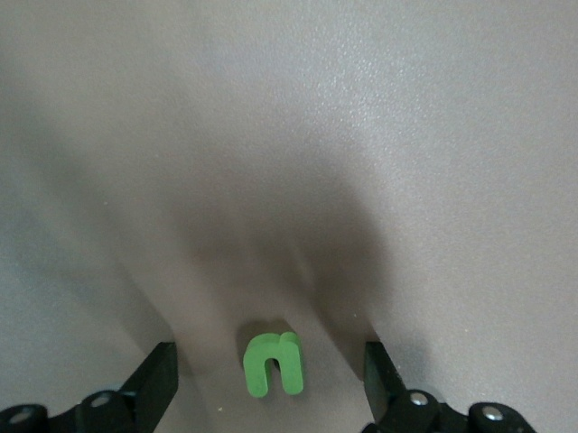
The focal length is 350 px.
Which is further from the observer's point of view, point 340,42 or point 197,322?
point 197,322

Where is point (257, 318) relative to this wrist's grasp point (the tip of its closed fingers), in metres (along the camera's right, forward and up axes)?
(-0.004, -0.021, 0.022)

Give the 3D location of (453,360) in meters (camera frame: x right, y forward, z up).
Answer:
(0.066, 0.142, -0.057)

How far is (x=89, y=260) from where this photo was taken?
14.3cm

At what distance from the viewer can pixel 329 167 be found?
131mm

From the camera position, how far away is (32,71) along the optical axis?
0.430ft

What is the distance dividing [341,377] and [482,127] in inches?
4.42

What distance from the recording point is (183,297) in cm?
14.3

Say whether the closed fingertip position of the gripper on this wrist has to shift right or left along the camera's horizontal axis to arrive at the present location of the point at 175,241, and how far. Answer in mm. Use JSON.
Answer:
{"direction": "left", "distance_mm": 36}

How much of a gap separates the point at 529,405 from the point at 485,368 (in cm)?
2.5

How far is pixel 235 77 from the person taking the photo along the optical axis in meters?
0.128

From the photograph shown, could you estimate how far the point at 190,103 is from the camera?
0.427 feet

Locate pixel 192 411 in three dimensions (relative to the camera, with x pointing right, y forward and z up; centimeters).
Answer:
(-4.3, 15.2, -8.4)

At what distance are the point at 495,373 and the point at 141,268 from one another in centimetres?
15.1

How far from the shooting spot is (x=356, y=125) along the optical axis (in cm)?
12.8

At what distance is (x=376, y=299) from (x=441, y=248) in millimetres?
32

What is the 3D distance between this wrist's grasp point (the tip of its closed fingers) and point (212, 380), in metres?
0.029

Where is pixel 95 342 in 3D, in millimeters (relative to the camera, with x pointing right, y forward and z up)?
(-84, 149, -52)

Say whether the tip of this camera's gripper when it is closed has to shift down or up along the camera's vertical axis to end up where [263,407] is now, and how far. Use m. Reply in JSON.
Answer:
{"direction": "down", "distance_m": 0.019}

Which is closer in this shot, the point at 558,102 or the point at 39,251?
the point at 558,102

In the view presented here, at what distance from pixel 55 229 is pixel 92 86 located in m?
0.059

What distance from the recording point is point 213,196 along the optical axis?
135mm

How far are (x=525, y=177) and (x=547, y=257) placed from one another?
1.29 inches

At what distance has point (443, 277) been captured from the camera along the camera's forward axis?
13.6 centimetres
